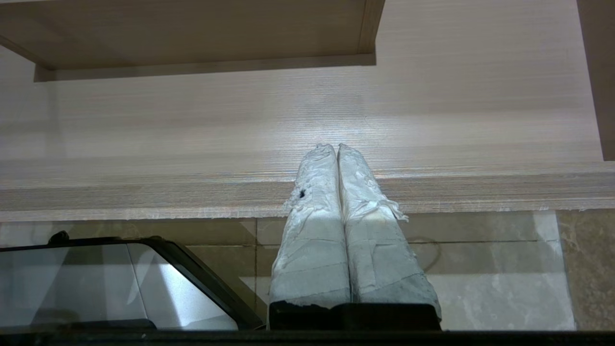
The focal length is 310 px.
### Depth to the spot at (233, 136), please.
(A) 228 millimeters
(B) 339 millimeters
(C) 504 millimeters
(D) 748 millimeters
(B)

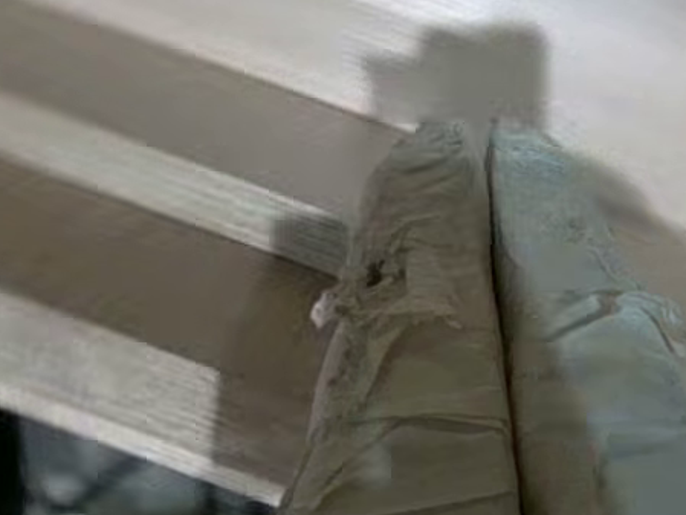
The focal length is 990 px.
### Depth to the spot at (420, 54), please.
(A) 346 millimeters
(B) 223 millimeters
(A)

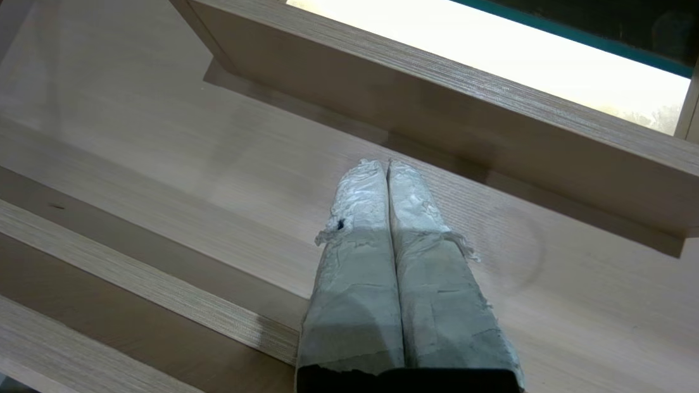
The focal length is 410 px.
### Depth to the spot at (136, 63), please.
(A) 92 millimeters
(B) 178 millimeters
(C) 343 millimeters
(C)

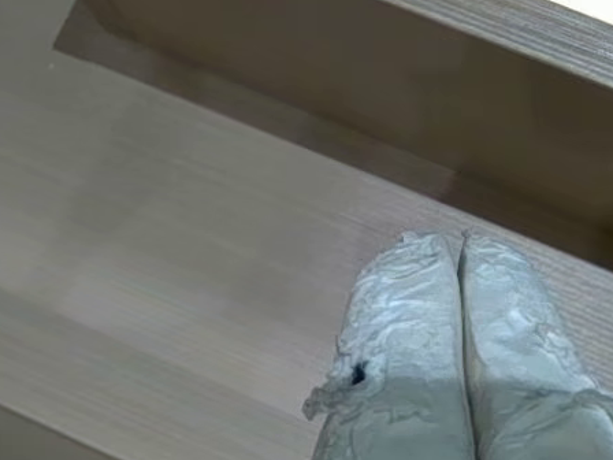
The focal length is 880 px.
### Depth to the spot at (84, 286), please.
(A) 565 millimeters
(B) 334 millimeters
(B)

